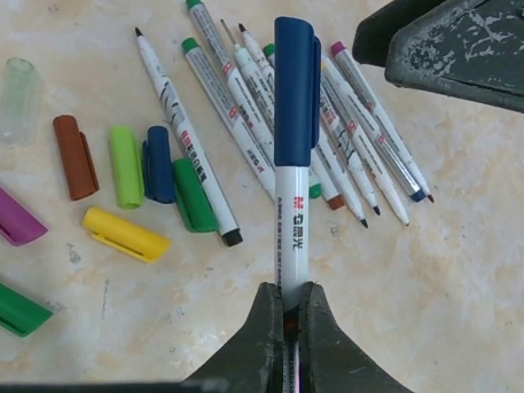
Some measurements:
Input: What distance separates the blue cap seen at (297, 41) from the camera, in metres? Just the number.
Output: 0.140
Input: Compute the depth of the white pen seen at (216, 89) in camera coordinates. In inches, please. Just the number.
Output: 11.4
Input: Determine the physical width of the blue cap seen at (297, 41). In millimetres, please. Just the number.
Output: 13
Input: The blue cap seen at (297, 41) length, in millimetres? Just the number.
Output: 42
